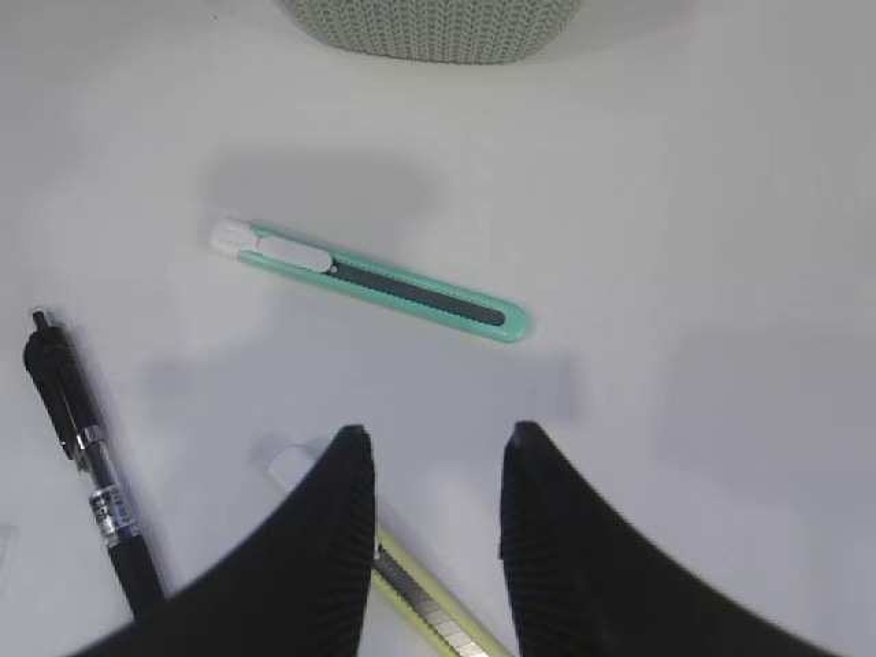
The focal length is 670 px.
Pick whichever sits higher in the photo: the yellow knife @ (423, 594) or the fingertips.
the fingertips
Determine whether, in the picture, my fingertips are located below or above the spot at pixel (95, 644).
above
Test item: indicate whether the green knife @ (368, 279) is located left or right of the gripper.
left
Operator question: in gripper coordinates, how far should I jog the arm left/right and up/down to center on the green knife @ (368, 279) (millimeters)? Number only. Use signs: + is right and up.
[-23, -27]
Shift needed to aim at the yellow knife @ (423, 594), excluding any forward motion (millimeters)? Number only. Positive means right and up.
[-3, -113]
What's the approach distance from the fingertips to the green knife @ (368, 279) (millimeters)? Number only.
143
